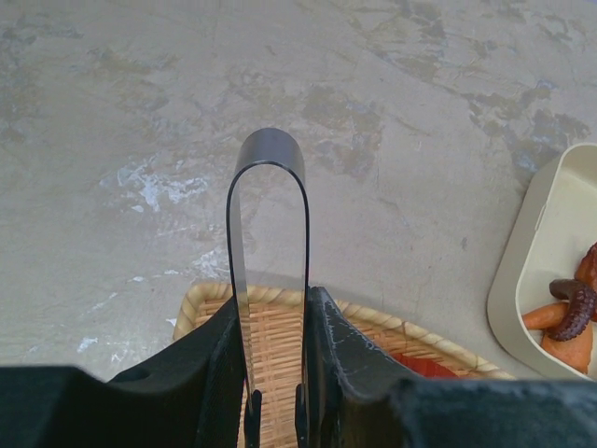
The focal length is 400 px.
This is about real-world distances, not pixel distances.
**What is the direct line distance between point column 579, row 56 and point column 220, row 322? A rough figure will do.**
~49 cm

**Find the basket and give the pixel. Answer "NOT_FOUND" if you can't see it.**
column 201, row 304

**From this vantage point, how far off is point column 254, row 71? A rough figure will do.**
~35 cm

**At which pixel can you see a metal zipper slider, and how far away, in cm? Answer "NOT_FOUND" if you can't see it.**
NOT_FOUND

